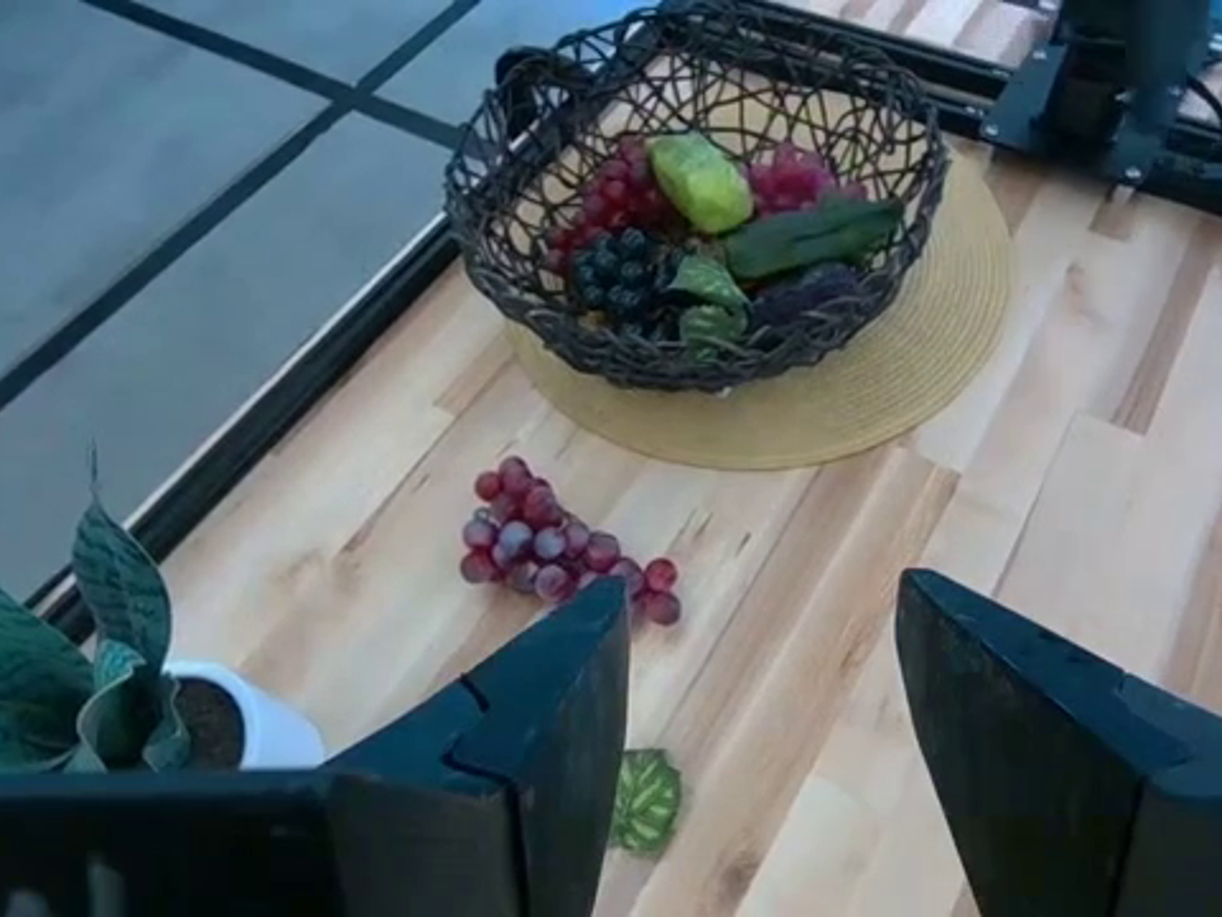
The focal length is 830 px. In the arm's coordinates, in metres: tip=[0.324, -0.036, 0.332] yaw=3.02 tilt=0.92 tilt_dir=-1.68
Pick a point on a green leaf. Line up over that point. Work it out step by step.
Green leaf: at (653, 780)
Spot straight below the gripper: (727, 885)
Error right in the picture ≈ -0.036 m
Error up in the picture ≈ 0.046 m
Picture right, in the arm's axes = (cos(yaw), sin(yaw)) = (cos(3.02), sin(3.02)) = (-0.993, 0.121)
Picture up, in the arm's axes = (-sin(yaw), cos(yaw)) = (-0.121, -0.993)
Move = error right × picture right + error up × picture up = -0.036 × (-0.993, 0.121) + 0.046 × (-0.121, -0.993) = (0.030, -0.050) m
Goal = tip + move = (0.324, -0.036) + (0.030, -0.050) = (0.354, -0.086) m
Distance to move = √(0.030² + (-0.050)²) = 0.058 m
Lined up before the move (within 0.02 m)? 0.058 ≥ 0.02, so no
